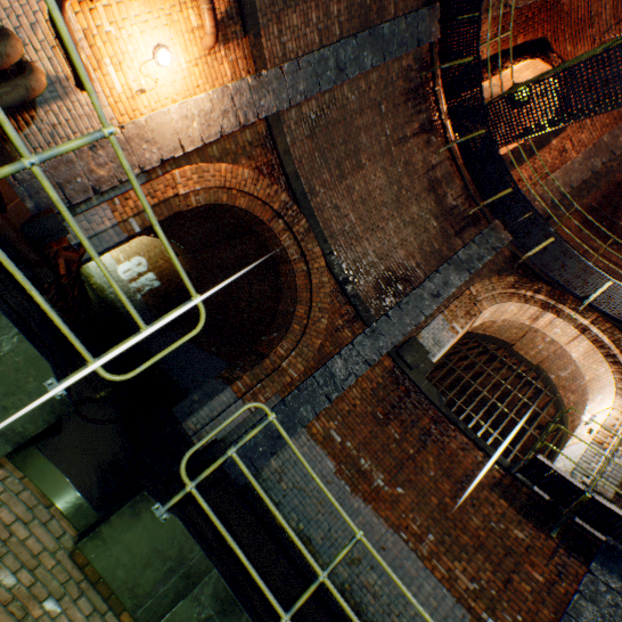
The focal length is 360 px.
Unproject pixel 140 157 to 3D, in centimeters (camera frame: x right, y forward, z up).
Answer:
(-263, 544, 236)

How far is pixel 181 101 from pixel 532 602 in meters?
9.80

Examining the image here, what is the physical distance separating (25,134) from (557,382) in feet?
45.1

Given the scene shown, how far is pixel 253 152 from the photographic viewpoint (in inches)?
268

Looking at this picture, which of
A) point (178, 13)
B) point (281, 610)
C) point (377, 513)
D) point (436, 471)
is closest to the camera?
point (281, 610)

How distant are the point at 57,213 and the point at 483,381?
46.3ft

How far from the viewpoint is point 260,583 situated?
3304mm

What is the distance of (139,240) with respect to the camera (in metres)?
19.3

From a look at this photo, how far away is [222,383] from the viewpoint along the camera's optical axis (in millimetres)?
7267

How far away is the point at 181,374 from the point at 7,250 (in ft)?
25.1

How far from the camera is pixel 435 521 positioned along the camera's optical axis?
6.93 metres

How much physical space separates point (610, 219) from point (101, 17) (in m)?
13.0

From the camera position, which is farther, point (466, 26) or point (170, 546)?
point (466, 26)

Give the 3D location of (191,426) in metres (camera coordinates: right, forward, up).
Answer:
(-2.21, 6.63, -2.12)

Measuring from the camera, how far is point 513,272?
10083mm

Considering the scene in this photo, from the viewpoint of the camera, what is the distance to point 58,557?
310cm

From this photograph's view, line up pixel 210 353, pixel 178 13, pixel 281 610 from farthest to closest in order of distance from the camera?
pixel 210 353 → pixel 178 13 → pixel 281 610

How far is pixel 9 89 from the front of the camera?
344cm

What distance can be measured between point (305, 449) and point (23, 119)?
6.87m

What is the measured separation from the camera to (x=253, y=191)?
6882 millimetres

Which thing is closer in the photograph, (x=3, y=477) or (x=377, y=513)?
(x=3, y=477)

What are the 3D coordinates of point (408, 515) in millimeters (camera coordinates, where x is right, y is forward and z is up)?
(1796, 6964, -3814)
